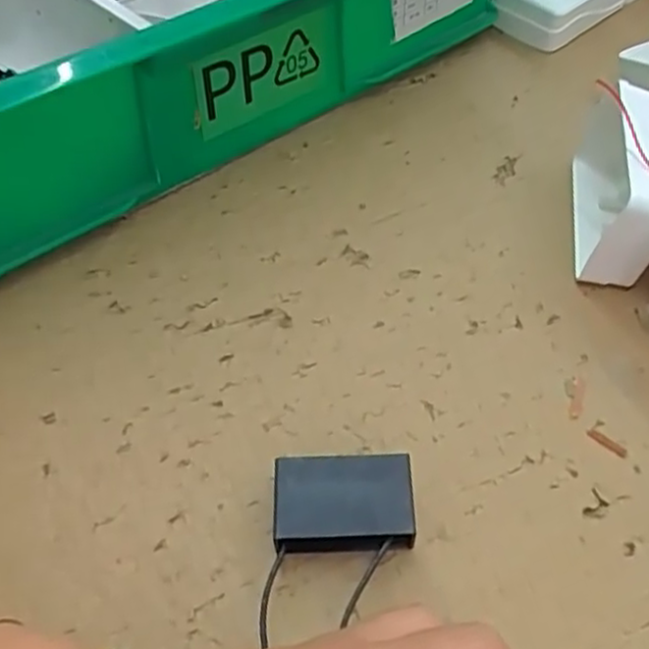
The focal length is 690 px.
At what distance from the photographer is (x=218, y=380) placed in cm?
28.7

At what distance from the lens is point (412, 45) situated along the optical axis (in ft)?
1.313

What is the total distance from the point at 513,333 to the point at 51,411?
0.633 feet

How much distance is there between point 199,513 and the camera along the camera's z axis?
10.05 inches

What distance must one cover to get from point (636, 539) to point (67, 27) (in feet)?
1.126

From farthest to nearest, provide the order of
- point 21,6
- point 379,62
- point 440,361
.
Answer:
point 379,62, point 21,6, point 440,361

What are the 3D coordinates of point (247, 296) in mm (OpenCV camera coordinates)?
(-34, -13, 313)

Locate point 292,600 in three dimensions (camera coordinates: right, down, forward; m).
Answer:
(-0.011, 0.091, 0.238)

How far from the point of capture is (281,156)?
37.1cm

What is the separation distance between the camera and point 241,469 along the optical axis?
26.5cm

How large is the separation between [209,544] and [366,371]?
0.090 meters

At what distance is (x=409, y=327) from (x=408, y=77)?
0.184 m

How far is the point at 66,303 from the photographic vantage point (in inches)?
12.31

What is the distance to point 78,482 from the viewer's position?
0.263 m

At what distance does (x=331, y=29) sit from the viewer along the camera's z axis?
1.168ft

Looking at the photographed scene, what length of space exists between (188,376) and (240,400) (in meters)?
0.024

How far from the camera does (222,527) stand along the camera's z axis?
0.252 meters

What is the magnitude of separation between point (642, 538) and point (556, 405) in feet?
0.189

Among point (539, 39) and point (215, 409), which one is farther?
point (539, 39)

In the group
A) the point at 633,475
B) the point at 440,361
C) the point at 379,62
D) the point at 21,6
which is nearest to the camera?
the point at 633,475

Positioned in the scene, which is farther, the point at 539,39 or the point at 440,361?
the point at 539,39

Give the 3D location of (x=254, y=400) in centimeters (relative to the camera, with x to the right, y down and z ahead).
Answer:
(-2.8, 3.0, 28.3)

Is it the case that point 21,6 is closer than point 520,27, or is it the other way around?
point 21,6
